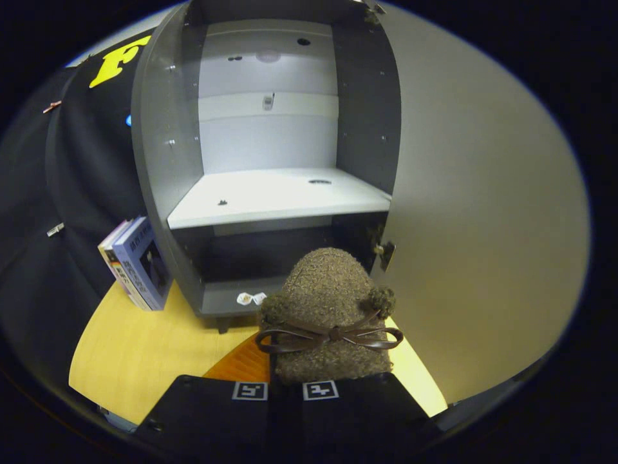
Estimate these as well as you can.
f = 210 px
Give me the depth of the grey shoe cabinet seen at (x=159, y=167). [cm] Approximately 20cm
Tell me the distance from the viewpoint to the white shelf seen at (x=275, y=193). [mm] Approximately 317mm
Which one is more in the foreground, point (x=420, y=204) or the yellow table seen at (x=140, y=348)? Point (x=420, y=204)
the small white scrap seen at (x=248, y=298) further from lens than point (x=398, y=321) Yes
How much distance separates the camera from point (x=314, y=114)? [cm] Approximately 44cm
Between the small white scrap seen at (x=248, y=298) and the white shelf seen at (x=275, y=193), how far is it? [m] Approximately 0.22m
